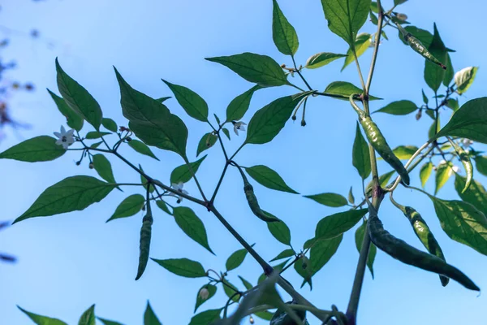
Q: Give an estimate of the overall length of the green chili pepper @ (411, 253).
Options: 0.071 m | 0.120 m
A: 0.071 m
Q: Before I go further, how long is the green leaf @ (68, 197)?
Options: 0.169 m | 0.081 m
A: 0.081 m
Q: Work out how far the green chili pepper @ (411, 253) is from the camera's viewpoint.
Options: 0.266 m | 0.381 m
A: 0.381 m
